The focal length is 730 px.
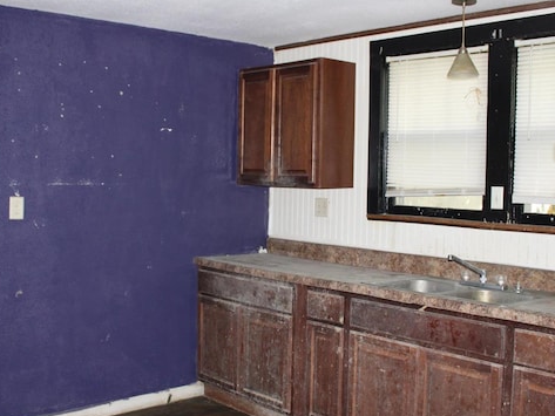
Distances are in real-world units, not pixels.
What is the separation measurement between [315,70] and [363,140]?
0.51 m

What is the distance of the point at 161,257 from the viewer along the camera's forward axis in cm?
457

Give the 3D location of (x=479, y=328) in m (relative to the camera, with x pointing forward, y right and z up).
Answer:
(3.15, 0.87, -0.52)

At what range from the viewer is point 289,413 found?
160 inches

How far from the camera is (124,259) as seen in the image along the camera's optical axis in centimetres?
440

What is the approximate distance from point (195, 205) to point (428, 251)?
5.05ft

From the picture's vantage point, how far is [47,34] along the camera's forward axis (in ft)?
13.3

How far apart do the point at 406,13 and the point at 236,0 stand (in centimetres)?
91

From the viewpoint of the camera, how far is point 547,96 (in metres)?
3.56

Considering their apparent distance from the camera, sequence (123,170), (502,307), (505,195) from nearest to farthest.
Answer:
(502,307), (505,195), (123,170)

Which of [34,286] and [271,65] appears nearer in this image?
[34,286]

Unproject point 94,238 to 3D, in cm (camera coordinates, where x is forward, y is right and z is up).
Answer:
(428, -107, -18)

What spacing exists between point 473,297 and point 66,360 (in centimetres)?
230

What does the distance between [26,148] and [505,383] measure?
273 cm

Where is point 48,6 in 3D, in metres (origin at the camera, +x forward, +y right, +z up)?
(3.92, -1.22, 1.08)

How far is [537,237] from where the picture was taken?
3607 mm

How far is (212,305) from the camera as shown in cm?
459

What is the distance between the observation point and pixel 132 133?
440 cm

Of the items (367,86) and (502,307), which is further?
(367,86)

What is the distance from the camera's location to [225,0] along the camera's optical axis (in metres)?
3.70

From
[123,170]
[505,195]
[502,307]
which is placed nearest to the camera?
[502,307]

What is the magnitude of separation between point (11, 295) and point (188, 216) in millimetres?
1218

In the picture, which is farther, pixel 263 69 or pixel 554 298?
pixel 263 69
